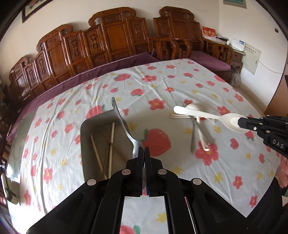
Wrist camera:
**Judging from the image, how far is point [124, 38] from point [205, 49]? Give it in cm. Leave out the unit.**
108.4

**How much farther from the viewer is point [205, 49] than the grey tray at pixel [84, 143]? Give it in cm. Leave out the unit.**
86.7

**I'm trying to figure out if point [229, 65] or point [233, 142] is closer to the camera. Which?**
point [233, 142]

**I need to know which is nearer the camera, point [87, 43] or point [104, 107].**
point [104, 107]

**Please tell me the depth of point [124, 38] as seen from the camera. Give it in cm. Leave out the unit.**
92.1

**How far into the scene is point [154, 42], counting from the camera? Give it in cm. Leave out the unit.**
86.9

